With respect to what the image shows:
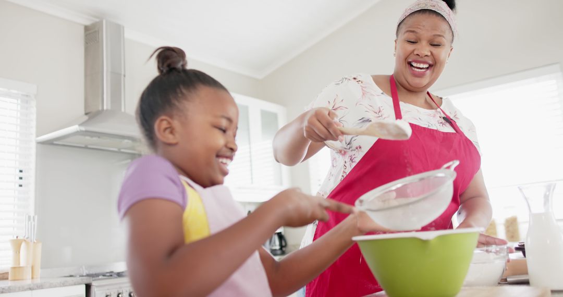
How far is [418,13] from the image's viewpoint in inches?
57.1

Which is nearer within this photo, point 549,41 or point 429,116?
point 429,116

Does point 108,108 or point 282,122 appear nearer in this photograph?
point 108,108

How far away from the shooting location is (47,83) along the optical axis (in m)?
3.23

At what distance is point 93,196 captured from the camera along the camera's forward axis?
341 cm

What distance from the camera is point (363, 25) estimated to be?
444 cm

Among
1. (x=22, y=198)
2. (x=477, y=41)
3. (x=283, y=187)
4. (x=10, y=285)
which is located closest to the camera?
(x=10, y=285)

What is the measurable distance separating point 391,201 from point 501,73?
3.17 metres

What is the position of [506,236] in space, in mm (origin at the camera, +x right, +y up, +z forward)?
(1608, -632, 3449)

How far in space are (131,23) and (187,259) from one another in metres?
3.45

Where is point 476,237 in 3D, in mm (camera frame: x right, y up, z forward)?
(336, -153, 833)

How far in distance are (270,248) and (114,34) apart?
2.32 metres

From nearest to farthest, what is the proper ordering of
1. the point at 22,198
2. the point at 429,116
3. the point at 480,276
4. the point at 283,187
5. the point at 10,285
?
1. the point at 480,276
2. the point at 429,116
3. the point at 10,285
4. the point at 22,198
5. the point at 283,187

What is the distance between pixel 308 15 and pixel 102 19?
1767mm

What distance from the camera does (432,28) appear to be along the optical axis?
1431 mm

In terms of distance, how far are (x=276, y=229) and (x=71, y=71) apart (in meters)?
3.12

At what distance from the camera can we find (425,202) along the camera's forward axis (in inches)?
33.5

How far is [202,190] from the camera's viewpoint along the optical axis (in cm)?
80

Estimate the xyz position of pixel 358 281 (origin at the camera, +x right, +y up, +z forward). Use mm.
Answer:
(190, -328, 1189)

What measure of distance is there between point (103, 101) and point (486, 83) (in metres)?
2.81

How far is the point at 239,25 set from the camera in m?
4.18

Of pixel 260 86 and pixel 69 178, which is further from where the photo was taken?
pixel 260 86

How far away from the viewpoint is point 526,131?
3.45m
